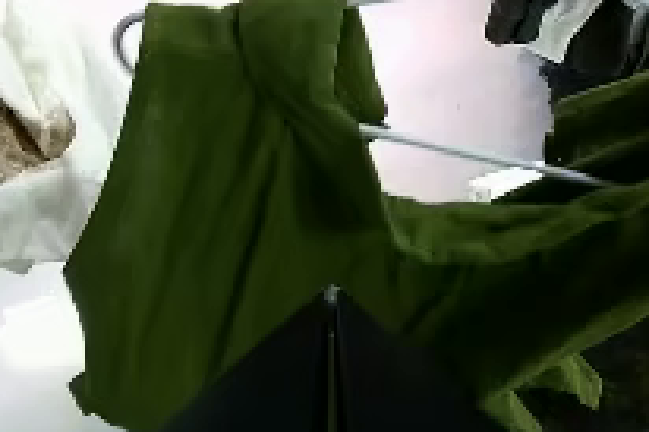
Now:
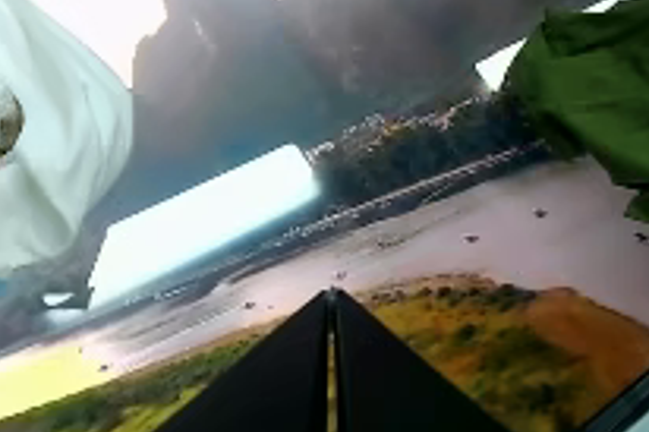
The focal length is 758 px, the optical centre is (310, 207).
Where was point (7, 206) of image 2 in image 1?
[44, 206]
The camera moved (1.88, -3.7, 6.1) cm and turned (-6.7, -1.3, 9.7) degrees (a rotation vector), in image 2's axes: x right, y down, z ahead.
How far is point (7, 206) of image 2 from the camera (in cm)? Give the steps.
Same point in image 1: (44, 206)
Lens distortion: small
Without the rotation = (44, 206) rotated by (6.7, 1.3, -9.7) degrees = (58, 161)
Disparity in x = 58 − 7 = 51 px
Pixels from centre = 58 − 310 = -252 px
Depth = (focal length × move right − pixels from centre × move ahead) / disparity = (758 × 1.88 − (-252) × 6.1) / 51 = (1425.04 − (-1537.2)) / 51 = 2962.24 / 51 = 58.1 cm
